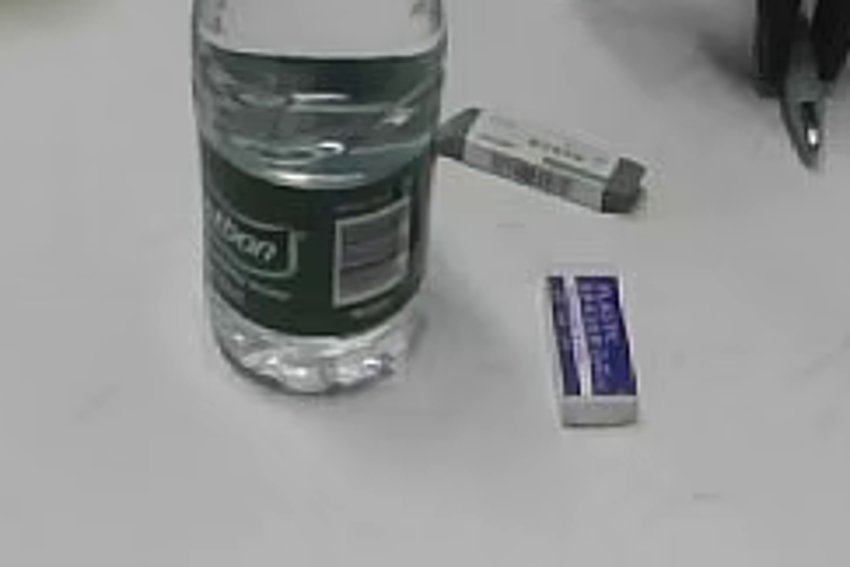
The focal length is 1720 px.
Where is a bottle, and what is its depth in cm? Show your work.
Position in the image: (316, 29)
Edges: (194, 54), (442, 54)
Size in pixels = 442 - 194 = 248 px
Actual size ≈ 5.5 cm
Depth = focal length × actual size / size in pixels = 1720 × 5.5 / 248 = 38.1 cm
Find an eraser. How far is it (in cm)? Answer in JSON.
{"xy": [596, 383], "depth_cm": 44.6}
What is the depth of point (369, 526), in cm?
42.2
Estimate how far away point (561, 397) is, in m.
0.446
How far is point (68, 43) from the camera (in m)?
0.535
